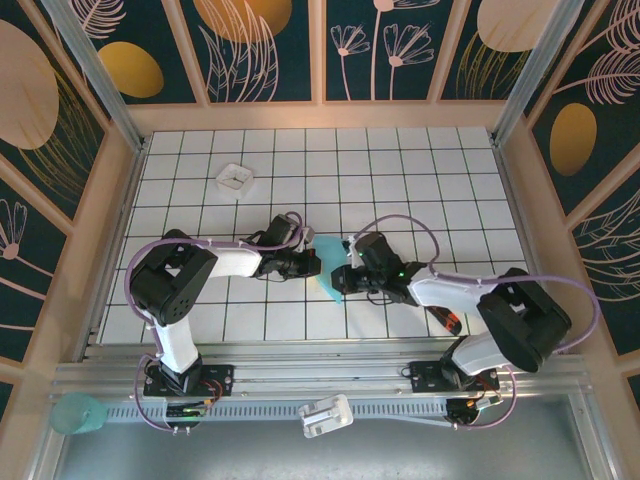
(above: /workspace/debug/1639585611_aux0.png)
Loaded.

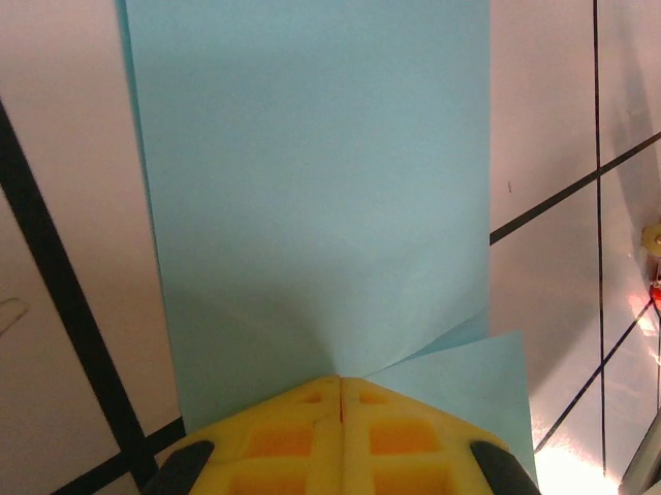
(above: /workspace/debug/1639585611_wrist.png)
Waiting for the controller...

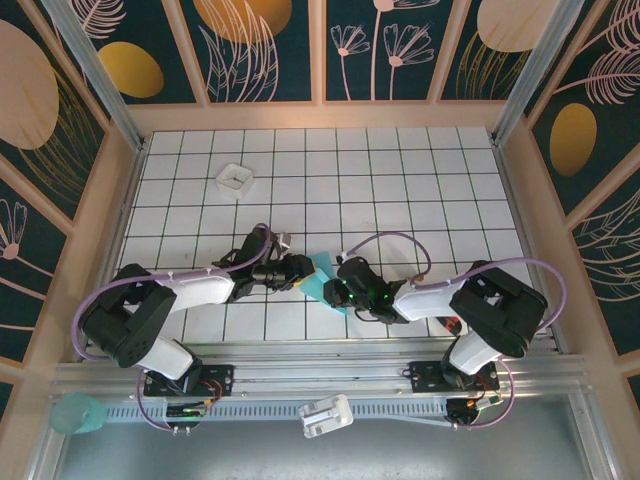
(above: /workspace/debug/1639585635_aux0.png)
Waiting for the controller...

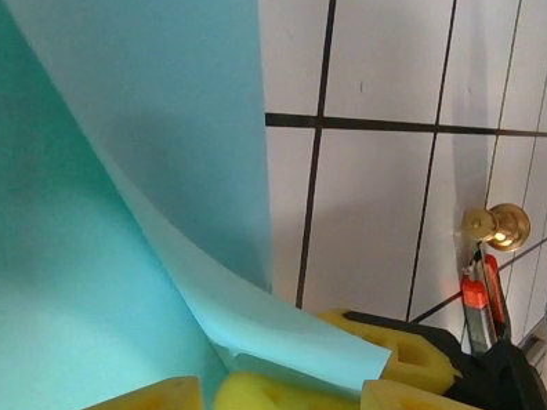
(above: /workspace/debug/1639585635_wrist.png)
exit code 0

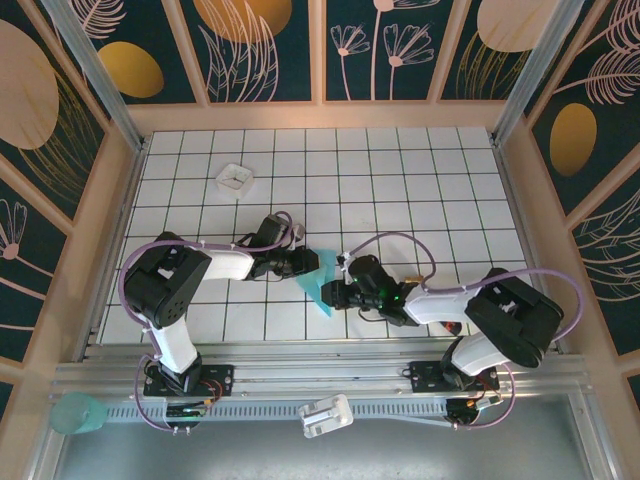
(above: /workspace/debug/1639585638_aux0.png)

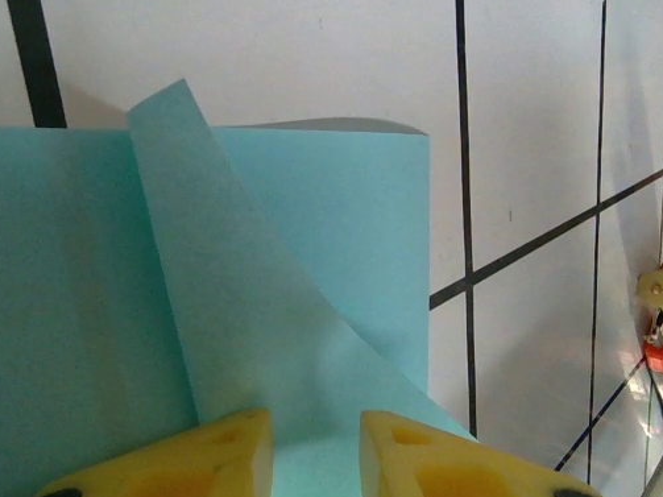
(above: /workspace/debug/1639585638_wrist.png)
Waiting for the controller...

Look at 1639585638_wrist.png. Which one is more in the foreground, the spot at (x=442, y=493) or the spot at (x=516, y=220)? The spot at (x=442, y=493) is closest.
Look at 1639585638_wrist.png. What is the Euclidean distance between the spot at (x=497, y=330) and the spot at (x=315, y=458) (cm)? Approximately 8.1 cm.
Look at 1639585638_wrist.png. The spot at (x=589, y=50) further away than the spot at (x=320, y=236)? Yes
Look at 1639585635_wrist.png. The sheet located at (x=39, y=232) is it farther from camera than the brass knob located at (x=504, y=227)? No
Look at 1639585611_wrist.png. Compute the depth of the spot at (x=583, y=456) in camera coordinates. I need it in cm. It's 20.5 cm away.
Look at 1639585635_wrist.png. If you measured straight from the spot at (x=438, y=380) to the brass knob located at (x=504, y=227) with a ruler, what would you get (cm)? Around 19.6 cm.
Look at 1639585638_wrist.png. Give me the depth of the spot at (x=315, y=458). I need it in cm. Somewhere near 10.5 cm.
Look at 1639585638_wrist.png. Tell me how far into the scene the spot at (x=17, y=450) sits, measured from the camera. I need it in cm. Somewhere near 6.6 cm.
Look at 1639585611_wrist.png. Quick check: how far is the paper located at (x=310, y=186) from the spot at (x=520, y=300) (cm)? Around 10.0 cm.
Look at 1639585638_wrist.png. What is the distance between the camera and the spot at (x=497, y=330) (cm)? The spot at (x=497, y=330) sits about 16.2 cm away.
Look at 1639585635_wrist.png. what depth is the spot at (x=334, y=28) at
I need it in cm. It's about 17.6 cm away.
